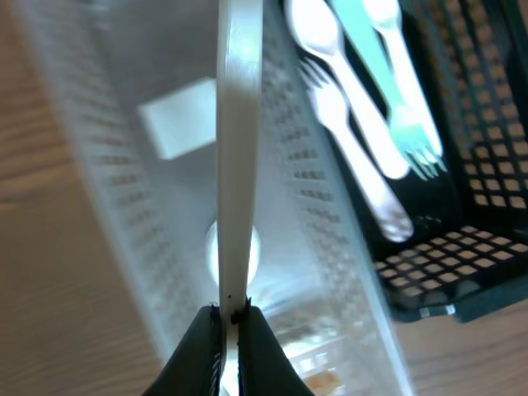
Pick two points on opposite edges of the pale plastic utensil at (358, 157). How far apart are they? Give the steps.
Physical size ≈ 15.7 cm
Opposite edges: (307, 63), (403, 241)
Size in pixels = √((403 - 307)² + (241 - 63)²) = 202 px
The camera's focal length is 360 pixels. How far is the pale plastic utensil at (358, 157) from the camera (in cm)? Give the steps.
Depth = focal length · physical size / size in pixels = 360 · 15.7 / 202 = 28.0 cm
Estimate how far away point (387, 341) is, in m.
0.293
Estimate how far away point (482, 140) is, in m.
0.243
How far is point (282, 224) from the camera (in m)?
0.284
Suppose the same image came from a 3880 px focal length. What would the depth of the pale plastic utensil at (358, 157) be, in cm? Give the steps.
Depth = focal length · physical size / size in pixels = 3880 · 15.7 / 202 = 301.6 cm
